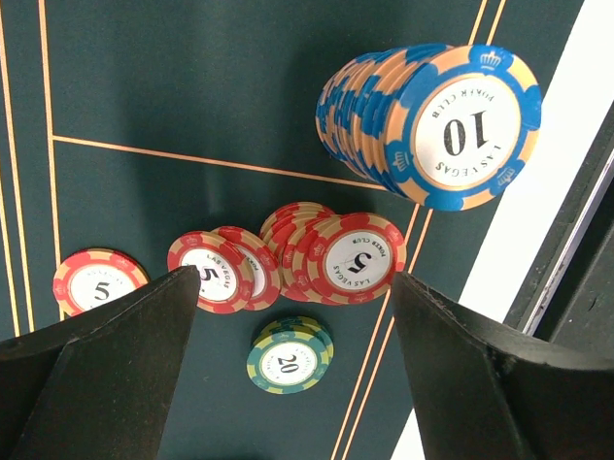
| the single red chip at (94, 280) depth estimate (cm) | 16 |
| the spot at pixel (129, 441) depth (cm) | 10 |
| the spot at pixel (26, 37)-the spot at pixel (95, 436) closer to camera | spot at pixel (95, 436) |
